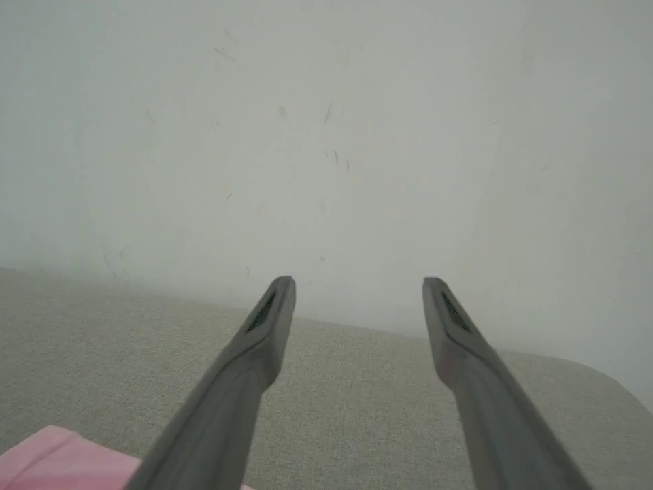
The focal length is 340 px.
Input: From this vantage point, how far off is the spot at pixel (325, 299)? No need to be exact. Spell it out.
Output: fifty-seven centimetres
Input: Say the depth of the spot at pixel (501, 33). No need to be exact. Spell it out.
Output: thirty-eight centimetres
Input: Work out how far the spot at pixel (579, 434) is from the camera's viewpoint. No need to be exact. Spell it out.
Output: thirty centimetres
